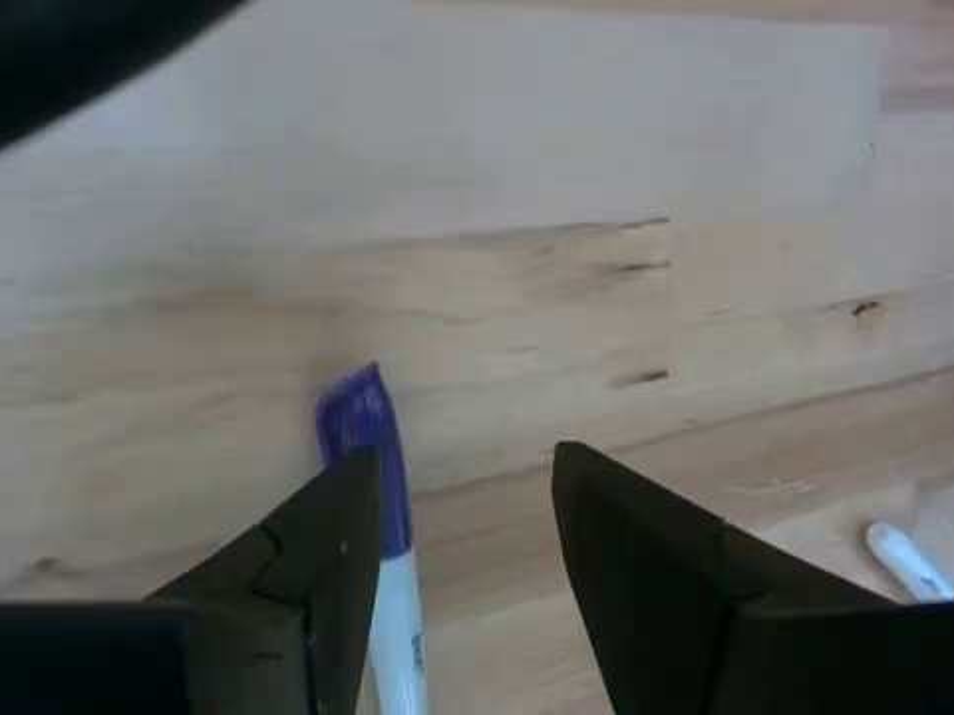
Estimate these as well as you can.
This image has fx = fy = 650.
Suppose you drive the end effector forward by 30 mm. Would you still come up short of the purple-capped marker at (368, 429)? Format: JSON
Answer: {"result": false}
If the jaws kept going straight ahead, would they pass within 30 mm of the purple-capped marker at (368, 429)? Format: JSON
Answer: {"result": true}
